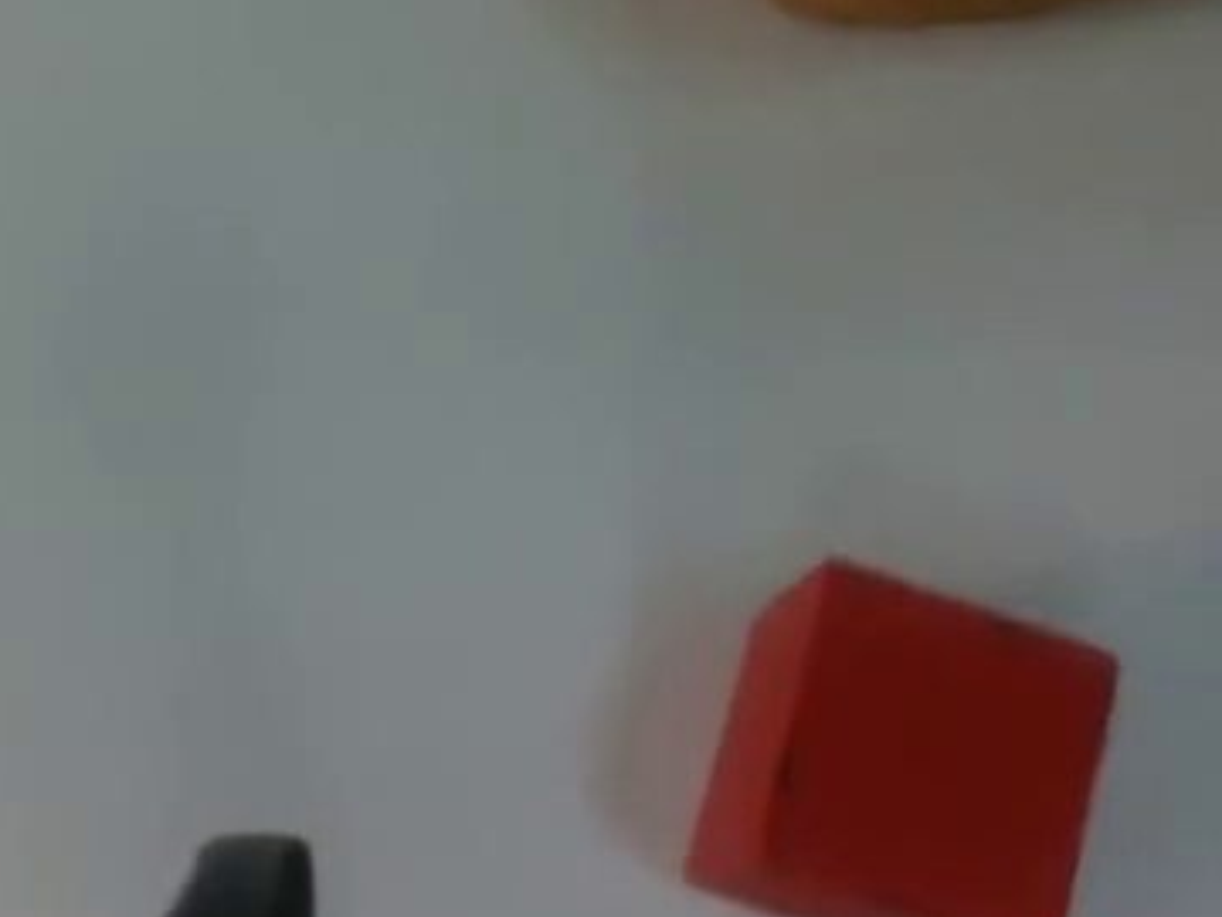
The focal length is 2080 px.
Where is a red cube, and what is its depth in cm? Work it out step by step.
Pixel: (908, 762)
Edge pixels: (723, 718), (1089, 822)
Size in the image = sqrt((1089 - 723)**2 + (822 - 718)**2) = 380 px
Real size ~ 6.3 cm
Depth = focal length * real size / size in the image = 2080 * 6.3 / 380 = 34.5 cm
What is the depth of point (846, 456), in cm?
38.3
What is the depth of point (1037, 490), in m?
0.38
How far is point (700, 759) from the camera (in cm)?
36.5
